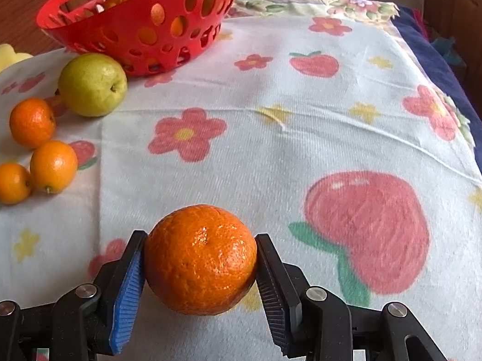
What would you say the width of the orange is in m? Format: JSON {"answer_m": 0.043}
